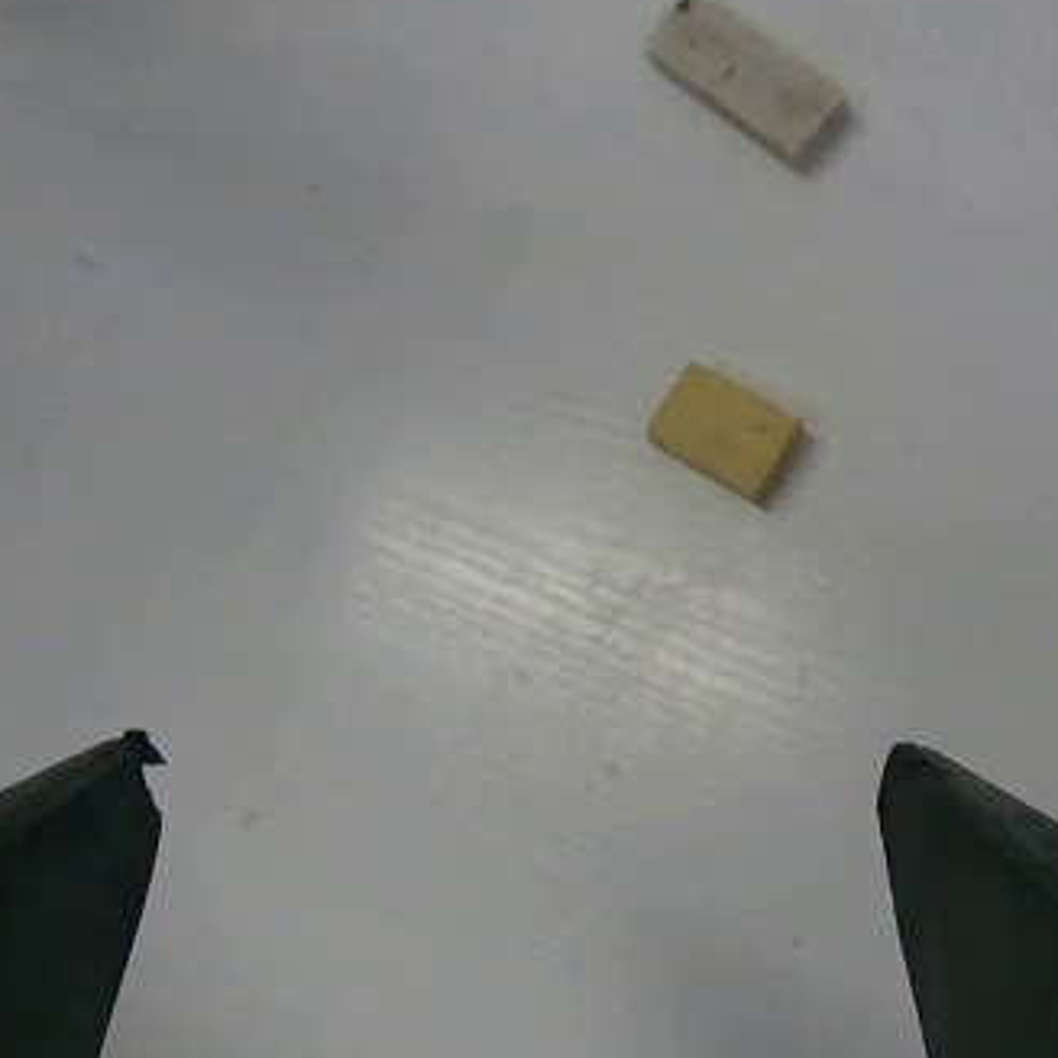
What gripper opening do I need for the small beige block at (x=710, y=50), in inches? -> Just about 0.9in.
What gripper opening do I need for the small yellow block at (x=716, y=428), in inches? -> Just about 0.9in.
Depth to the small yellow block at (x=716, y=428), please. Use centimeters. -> About 30.5cm.
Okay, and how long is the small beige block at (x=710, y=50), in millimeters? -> close to 54mm
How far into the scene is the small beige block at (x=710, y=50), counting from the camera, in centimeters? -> 32.3cm, roughly.
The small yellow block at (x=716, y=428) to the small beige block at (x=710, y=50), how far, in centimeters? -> ~10.1cm
